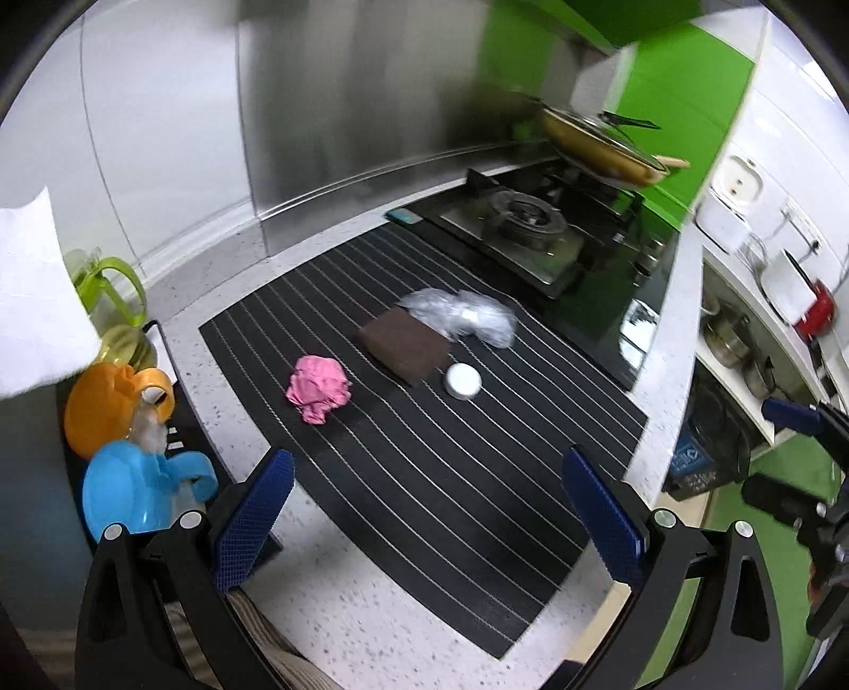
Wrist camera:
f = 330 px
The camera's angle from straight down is 37°.
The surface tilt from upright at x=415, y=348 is 85°.
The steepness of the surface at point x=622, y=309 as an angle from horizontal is 1°.
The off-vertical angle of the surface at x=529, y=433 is 89°.
